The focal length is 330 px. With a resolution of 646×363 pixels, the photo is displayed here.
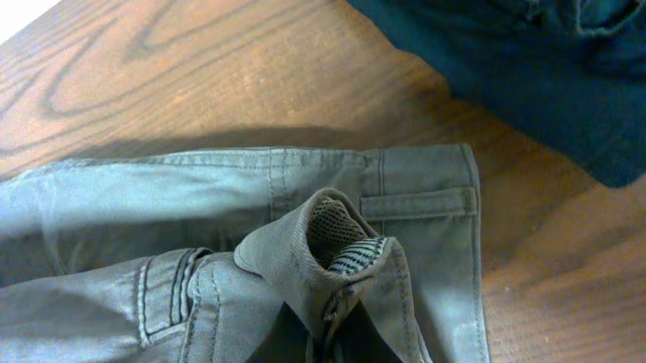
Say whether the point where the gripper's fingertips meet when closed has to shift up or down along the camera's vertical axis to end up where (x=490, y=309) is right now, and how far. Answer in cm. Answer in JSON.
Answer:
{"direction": "down", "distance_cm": 2.4}

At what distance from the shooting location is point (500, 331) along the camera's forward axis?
0.146m

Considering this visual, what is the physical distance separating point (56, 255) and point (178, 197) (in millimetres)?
114

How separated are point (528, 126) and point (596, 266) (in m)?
0.069

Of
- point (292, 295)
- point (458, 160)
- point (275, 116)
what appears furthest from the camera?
point (275, 116)

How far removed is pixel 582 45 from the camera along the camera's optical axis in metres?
0.120

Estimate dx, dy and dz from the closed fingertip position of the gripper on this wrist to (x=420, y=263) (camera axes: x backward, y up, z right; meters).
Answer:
(-0.064, -0.006, 0.049)

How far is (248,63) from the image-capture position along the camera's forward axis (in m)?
0.220

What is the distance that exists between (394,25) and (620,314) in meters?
0.159

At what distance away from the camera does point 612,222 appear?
0.139 metres

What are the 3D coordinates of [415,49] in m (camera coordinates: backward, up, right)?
(-0.153, 0.061, 0.045)

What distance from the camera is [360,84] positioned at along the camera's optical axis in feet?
0.624

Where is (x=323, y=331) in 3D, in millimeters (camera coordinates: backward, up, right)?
(-65, -30, 1)

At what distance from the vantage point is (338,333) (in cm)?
6.4

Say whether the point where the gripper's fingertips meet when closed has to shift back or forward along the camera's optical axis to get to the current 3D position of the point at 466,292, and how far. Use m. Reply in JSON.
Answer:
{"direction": "forward", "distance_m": 0.057}

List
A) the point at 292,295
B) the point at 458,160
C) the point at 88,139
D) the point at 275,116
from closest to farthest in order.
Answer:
the point at 292,295 → the point at 458,160 → the point at 275,116 → the point at 88,139

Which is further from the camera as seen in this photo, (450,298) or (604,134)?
(450,298)

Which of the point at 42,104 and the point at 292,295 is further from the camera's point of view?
the point at 42,104

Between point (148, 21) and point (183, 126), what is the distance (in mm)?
104

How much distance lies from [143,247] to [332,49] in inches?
6.96

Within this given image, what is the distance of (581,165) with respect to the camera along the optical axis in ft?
0.400

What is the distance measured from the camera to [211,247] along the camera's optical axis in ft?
0.666

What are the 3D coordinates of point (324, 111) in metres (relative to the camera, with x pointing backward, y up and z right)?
(-0.195, 0.041, 0.003)

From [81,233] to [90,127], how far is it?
0.089 m

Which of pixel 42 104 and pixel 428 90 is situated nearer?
pixel 428 90

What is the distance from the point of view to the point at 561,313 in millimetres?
140

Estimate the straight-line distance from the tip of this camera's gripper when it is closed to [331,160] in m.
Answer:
0.100
